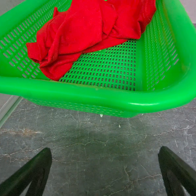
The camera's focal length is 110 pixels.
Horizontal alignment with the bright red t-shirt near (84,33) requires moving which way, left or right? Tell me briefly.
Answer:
Hmm, left.
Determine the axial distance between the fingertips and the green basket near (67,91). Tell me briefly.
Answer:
Estimated 1.4 centimeters.
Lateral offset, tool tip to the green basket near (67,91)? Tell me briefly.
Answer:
Roughly 2.8 centimeters left.
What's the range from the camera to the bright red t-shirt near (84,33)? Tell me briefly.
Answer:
About 21.6 centimeters from the camera.
